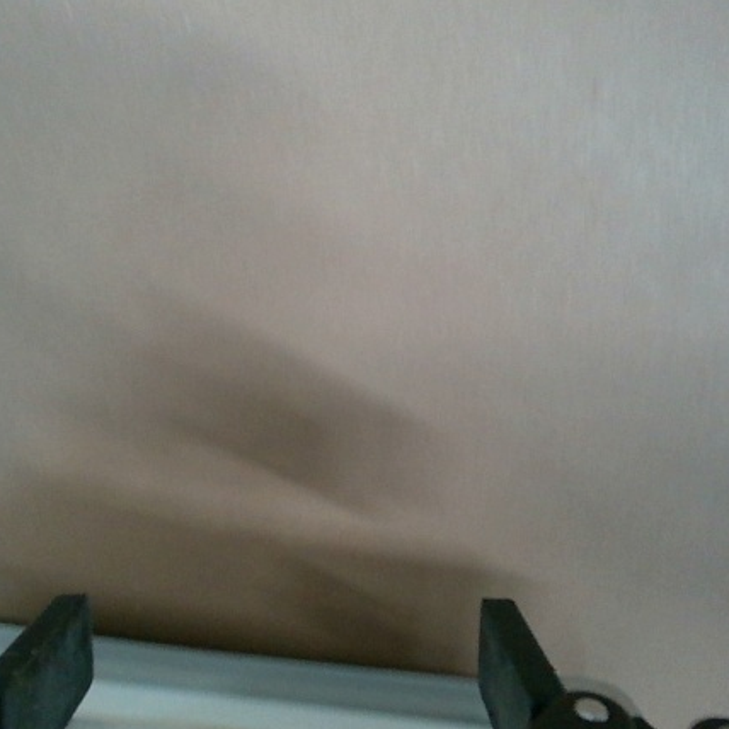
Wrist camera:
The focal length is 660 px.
Q1. What's the end-effector-frame vertical offset between the gripper's line and the drawer at (x=288, y=694)?
A: up by 4.5 centimeters
B: down by 4.5 centimeters
A1. B

Q2. Depth to the drawer at (x=288, y=694), please.
A: 37.8 centimeters
B: 65.6 centimeters
C: 113.8 centimeters
D: 21.8 centimeters
A2. D

